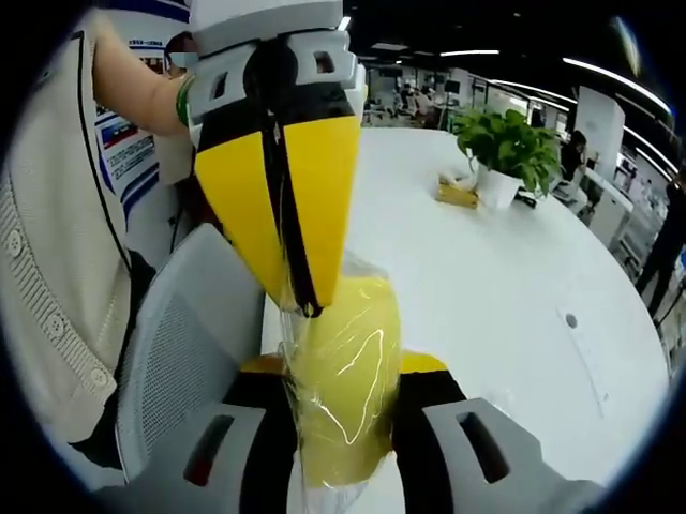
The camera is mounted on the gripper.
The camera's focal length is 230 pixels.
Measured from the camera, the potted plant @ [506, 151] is 418 millimeters away.
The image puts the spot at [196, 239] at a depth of 292 millimeters.
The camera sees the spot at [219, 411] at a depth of 53 millimeters.
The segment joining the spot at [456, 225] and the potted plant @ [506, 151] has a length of 246 millimeters.
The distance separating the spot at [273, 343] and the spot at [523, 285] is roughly 501 millimeters.
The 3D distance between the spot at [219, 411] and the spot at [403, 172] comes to 867 millimeters.
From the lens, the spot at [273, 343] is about 321 millimeters away.
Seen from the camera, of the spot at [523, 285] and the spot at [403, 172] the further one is the spot at [403, 172].
